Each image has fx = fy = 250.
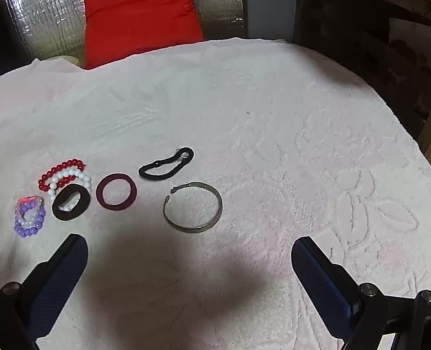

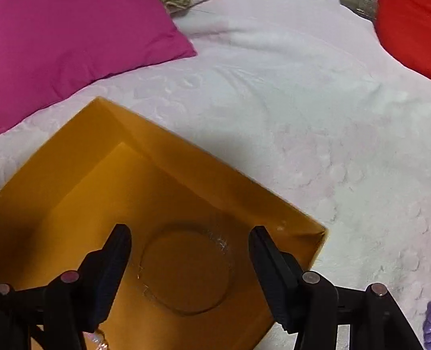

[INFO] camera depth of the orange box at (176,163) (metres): 0.180
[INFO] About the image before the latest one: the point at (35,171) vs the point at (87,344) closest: point at (87,344)
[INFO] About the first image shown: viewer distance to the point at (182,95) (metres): 0.401
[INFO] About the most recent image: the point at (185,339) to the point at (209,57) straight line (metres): 0.383
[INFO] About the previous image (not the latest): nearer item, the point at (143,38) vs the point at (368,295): point at (368,295)
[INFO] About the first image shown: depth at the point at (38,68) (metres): 0.527
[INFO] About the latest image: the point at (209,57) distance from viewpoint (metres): 0.371
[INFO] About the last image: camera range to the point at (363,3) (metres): 0.571
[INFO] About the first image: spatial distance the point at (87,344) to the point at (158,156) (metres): 0.232
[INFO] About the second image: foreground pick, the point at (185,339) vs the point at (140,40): point at (185,339)
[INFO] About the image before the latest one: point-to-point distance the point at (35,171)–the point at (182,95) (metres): 0.276
